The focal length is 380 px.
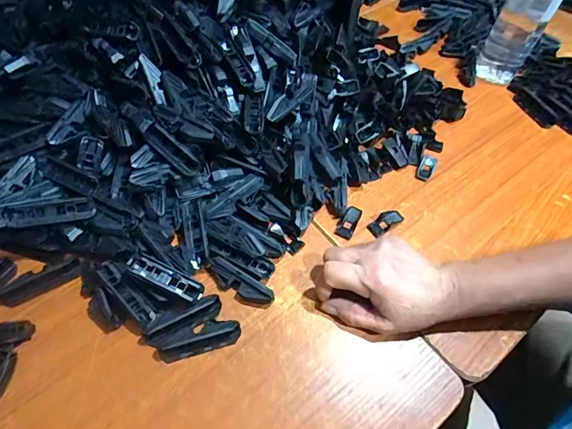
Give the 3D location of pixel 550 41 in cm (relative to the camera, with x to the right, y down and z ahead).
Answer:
(45.3, -29.7, 65.8)

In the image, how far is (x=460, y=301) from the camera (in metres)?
0.341

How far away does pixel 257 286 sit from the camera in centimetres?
36.5

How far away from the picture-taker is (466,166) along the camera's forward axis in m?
0.495

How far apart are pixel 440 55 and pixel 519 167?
243 mm

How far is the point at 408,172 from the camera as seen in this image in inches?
19.00

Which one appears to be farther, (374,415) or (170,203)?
(170,203)

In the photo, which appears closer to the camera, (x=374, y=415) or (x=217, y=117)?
(x=374, y=415)

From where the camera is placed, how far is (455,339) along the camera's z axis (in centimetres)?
36.6

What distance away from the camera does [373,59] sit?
0.553m

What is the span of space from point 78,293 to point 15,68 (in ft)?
0.886

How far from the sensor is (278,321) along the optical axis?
14.44 inches

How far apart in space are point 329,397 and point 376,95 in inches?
13.92

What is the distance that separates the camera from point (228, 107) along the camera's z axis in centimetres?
42.6

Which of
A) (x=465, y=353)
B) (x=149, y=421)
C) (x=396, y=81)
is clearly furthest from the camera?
(x=396, y=81)

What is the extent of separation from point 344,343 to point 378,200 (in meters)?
0.175

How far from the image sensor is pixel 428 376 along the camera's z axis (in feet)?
1.133

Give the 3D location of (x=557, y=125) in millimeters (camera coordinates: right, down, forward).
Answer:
(384, -125, 542)

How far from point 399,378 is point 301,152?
240 millimetres

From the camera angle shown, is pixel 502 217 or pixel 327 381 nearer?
pixel 327 381

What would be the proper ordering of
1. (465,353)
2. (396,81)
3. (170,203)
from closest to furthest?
(465,353) < (170,203) < (396,81)

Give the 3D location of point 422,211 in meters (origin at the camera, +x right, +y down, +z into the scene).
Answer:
(0.160, -0.004, 0.447)

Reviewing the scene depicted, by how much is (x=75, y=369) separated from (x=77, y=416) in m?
0.038
